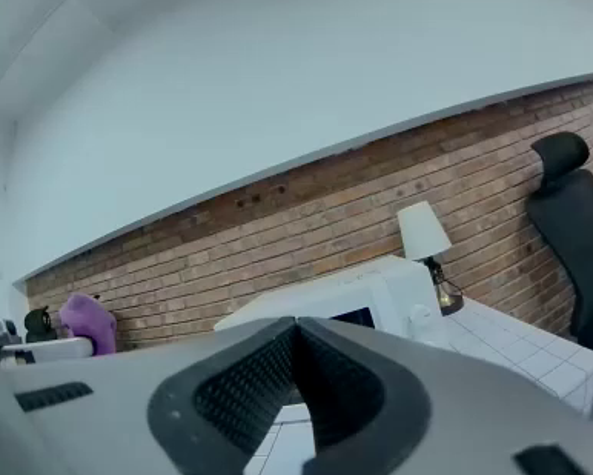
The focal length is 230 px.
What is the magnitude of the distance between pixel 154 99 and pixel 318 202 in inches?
39.20

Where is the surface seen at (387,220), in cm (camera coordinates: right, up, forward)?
(35.6, 6.1, 86.9)

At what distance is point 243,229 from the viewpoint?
0.979 metres

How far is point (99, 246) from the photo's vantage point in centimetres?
115.7

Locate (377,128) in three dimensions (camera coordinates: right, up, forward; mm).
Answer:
(292, 384, 747)

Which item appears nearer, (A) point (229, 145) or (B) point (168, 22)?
(A) point (229, 145)

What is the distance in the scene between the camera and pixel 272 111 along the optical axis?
824 millimetres

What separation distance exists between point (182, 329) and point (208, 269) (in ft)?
1.097

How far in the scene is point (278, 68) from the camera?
0.827 metres

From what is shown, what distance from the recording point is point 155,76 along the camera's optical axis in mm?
959

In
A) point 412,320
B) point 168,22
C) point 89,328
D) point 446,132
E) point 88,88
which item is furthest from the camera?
point 88,88

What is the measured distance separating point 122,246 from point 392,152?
1441 mm

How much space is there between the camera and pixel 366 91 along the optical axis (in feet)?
2.482

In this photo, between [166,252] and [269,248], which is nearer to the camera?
[269,248]

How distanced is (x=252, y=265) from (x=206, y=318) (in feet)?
1.112

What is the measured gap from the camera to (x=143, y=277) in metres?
1.079

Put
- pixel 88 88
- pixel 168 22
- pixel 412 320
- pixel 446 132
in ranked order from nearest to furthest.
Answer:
pixel 412 320 → pixel 446 132 → pixel 168 22 → pixel 88 88

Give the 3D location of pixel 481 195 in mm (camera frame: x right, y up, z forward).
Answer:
(758, 148, 795)

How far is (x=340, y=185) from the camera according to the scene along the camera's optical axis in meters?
0.907

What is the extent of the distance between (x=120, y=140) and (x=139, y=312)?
3.014 feet

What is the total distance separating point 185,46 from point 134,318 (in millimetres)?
1505

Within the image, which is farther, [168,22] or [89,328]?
[168,22]

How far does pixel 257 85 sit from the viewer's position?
0.842 m
